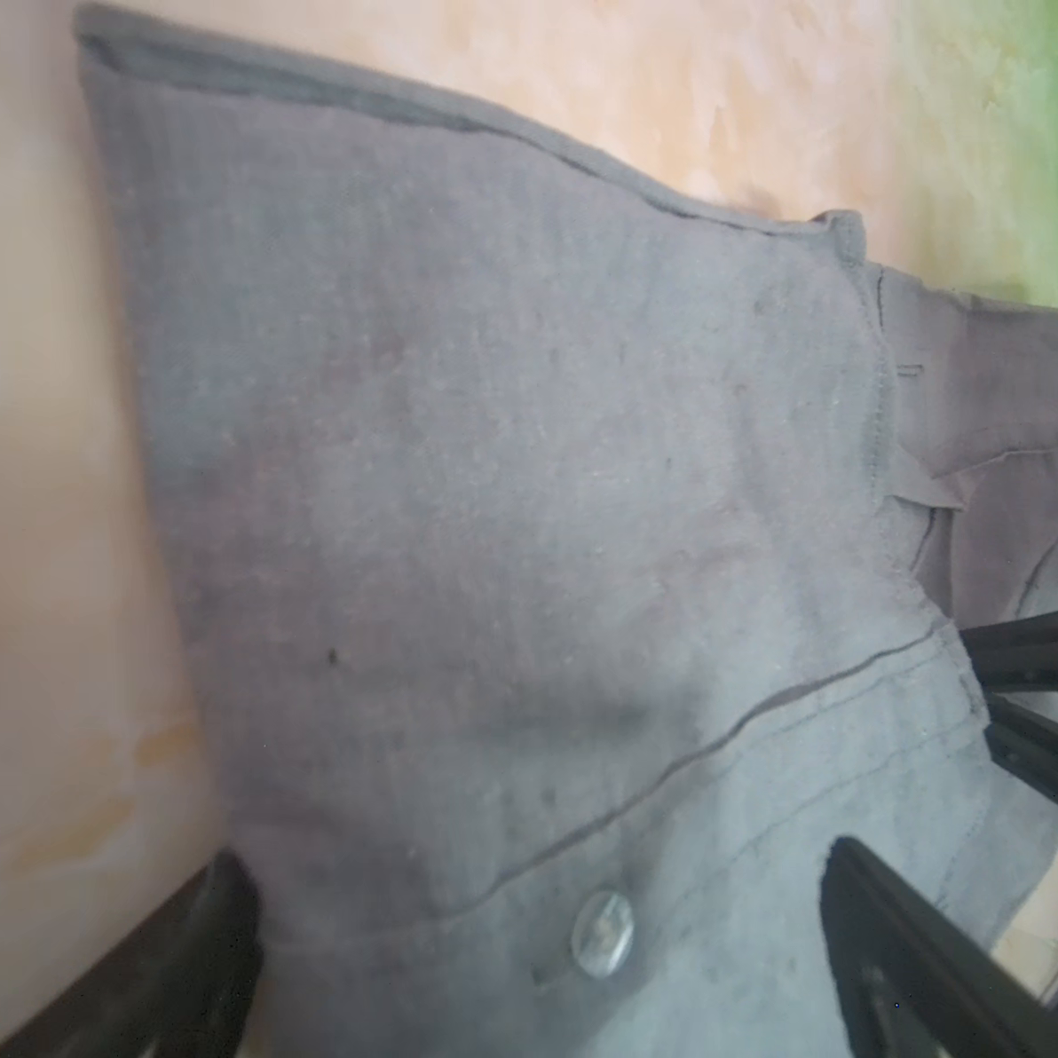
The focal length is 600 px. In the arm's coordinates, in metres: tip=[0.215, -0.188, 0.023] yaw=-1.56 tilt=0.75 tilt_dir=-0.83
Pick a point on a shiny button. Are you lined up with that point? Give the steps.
Shiny button: pixel (600, 941)
Going straight down, the gripper lands at: (530, 872)
Error right in the picture: about 0.014 m
Error up in the picture: about -0.014 m
Picture right, in the arm's axes = (cos(yaw), sin(yaw)) = (cos(-1.56), sin(-1.56)) = (0.011, -1.000)
Picture up, in the arm's axes = (-sin(yaw), cos(yaw)) = (1.000, 0.011)
Move = error right * picture right + error up * picture up = 0.014 * (0.011, -1.000) + (-0.014) * (1.000, 0.011) = (-0.014, -0.014) m
New position = tip + move = (0.215, -0.188) + (-0.014, -0.014) = (0.201, -0.202) m
Distance to move = sqrt((-0.014)^2 + (-0.014)^2) = 0.01980 m
Lined up (within 0.02 m)? 0.01980 < 0.02, so yes
